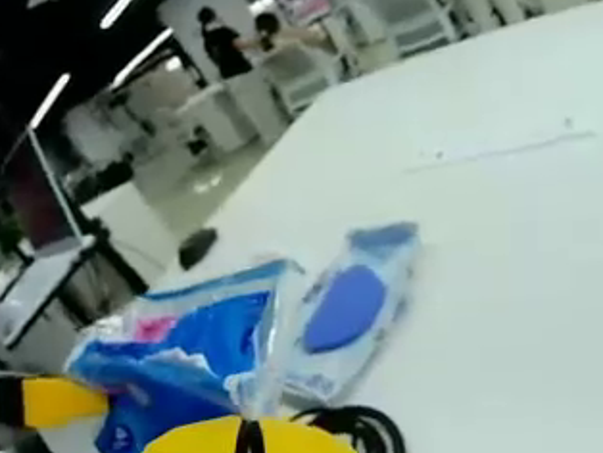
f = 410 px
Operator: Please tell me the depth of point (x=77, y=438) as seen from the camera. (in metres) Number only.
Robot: 0.449
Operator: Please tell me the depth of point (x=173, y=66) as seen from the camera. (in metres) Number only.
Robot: 5.165
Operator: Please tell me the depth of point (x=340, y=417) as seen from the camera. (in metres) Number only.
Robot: 0.301
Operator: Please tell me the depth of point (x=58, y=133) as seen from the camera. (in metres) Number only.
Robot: 4.586
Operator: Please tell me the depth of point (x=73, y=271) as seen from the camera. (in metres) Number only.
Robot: 0.639
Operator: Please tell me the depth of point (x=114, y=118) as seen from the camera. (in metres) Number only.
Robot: 4.909
